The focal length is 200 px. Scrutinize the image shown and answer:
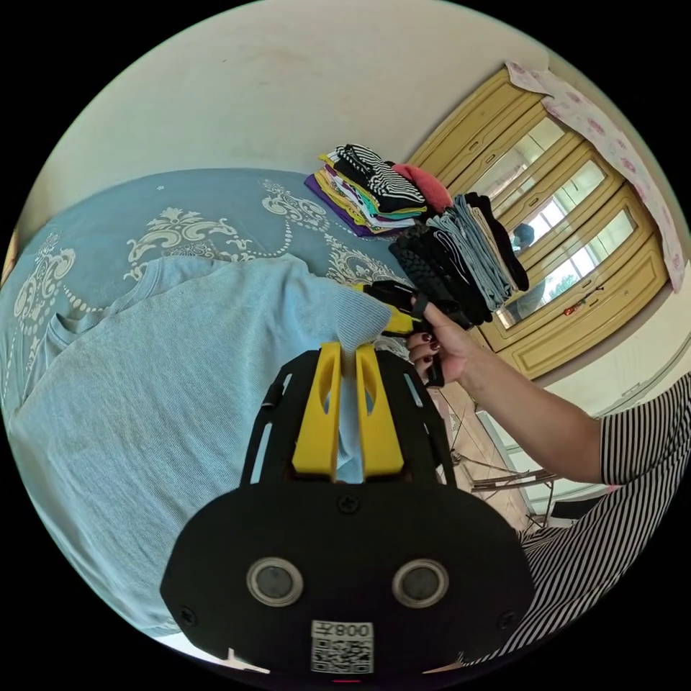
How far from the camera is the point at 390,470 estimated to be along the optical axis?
61 mm

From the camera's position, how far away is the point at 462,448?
4.921 feet

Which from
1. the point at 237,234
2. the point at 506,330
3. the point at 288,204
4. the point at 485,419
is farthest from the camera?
the point at 485,419

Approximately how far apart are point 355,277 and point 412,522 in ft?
2.013

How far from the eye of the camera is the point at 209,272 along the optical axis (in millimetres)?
348

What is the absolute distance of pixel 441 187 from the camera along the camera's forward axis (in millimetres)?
837

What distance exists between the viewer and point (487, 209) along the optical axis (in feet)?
1.764

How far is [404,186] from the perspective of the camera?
709 millimetres

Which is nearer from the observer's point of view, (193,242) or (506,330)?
(193,242)

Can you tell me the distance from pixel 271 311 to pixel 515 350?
1927mm

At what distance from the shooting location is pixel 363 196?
27.44 inches

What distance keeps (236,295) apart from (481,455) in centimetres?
237.1

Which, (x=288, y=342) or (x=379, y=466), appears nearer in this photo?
(x=379, y=466)

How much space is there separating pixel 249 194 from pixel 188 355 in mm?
639

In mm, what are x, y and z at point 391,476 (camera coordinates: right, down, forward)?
(16, 44, 61)

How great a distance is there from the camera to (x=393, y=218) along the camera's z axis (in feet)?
2.588

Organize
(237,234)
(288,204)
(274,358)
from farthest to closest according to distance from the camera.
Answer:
1. (288,204)
2. (237,234)
3. (274,358)

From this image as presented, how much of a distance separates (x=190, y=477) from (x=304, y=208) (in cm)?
86.7

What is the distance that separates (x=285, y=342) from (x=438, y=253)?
686mm

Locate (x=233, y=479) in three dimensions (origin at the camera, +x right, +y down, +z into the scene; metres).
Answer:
(-0.142, 0.160, 0.199)

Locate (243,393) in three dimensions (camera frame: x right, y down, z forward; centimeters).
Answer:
(-15.9, 6.5, 28.4)

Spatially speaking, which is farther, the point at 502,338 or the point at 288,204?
the point at 502,338

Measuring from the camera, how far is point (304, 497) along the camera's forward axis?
4.8 cm
